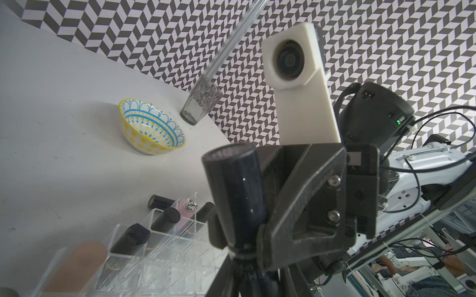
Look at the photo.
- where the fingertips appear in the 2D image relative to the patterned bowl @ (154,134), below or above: Below.
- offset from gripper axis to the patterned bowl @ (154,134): Left 217 millimeters; down 32 millimeters.
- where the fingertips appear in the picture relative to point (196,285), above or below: Above.
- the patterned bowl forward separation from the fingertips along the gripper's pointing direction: 289 millimeters.
